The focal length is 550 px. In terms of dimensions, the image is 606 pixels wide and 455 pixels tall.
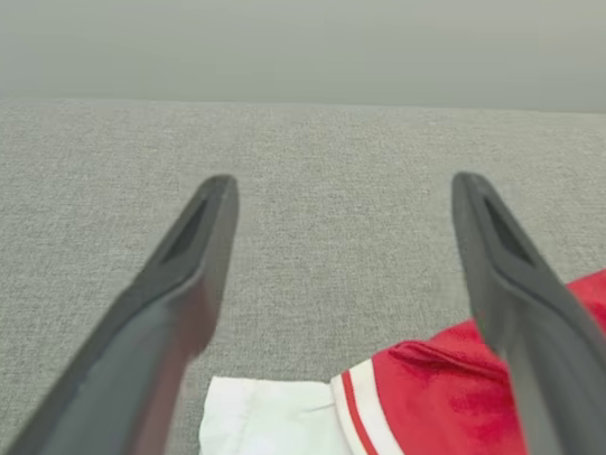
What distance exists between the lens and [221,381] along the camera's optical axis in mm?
228

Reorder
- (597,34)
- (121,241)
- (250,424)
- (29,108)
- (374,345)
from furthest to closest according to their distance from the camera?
(597,34) → (29,108) → (121,241) → (374,345) → (250,424)

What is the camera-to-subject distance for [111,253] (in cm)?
28.6

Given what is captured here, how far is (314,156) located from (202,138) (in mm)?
80

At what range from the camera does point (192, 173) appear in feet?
1.119

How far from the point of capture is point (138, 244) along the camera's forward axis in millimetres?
292

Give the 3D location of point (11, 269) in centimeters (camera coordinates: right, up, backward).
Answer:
(-14.3, -2.0, -27.6)

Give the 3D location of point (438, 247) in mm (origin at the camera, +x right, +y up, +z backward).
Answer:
(74, -10, -299)

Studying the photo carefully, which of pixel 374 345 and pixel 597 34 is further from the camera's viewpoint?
pixel 597 34

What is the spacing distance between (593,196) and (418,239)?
0.131m

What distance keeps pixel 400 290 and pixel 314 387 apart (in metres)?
0.074

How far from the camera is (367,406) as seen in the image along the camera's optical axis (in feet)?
0.706

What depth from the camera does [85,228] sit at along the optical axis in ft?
0.984

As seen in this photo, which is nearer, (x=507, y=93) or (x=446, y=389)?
(x=446, y=389)

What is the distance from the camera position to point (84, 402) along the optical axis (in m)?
0.065

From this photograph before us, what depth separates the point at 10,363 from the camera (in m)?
0.237

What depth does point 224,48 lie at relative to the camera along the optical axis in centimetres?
63.9

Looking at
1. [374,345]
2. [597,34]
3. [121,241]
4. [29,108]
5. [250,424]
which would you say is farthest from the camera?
[597,34]

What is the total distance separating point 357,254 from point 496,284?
21.0 centimetres

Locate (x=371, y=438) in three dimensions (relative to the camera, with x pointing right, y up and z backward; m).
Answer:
(0.024, -0.075, -0.204)

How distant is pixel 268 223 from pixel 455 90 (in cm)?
45.7

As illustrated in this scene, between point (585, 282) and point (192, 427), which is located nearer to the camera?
point (192, 427)

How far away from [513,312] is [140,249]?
9.44 inches
